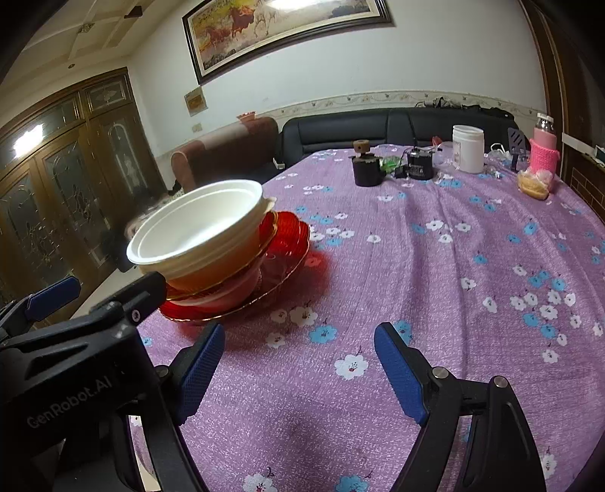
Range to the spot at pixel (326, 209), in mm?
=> 395 mm from the camera.
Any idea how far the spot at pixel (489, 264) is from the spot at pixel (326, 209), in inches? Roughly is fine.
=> About 11 in.
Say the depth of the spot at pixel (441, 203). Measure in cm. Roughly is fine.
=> It's about 33 cm away.
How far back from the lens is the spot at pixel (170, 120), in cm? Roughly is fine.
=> 218 cm from the camera.
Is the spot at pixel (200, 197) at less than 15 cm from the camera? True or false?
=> false
